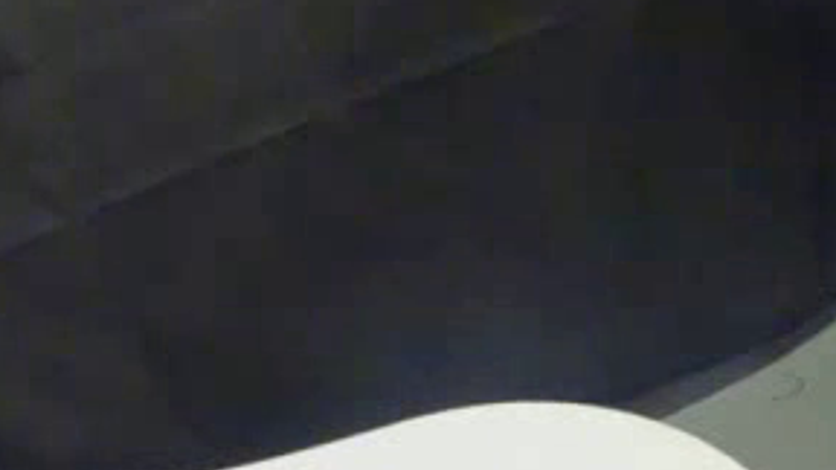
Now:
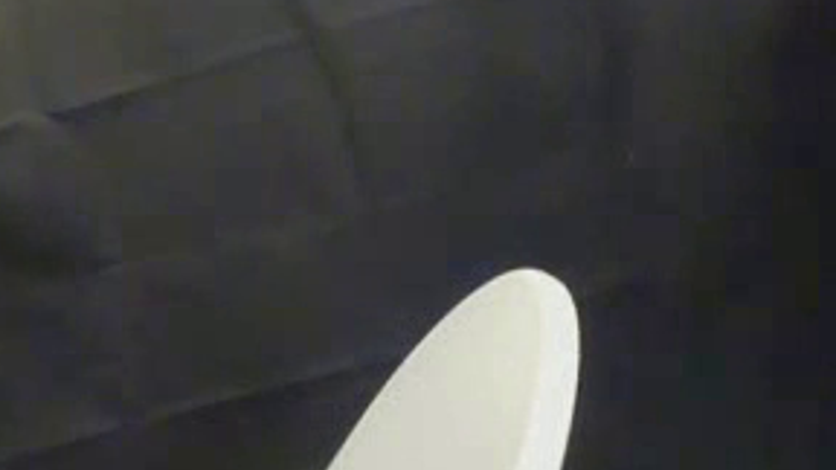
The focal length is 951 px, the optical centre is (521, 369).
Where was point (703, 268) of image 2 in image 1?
[659, 12]
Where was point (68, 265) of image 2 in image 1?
out of view
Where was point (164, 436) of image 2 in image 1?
[108, 235]
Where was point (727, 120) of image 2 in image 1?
out of view
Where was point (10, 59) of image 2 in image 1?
out of view
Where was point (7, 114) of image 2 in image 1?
out of view
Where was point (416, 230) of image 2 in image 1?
out of view
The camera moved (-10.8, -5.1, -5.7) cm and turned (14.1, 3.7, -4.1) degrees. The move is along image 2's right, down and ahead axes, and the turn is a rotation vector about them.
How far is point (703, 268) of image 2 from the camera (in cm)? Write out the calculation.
Match in image 1: (659, 12)
Lens distortion: too large to triangulate
Estimated depth ≈ 110.9 cm
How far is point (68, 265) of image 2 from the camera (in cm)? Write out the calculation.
Match in image 1: out of view, so can't triangulate
Estimated depth ≈ 92.0 cm
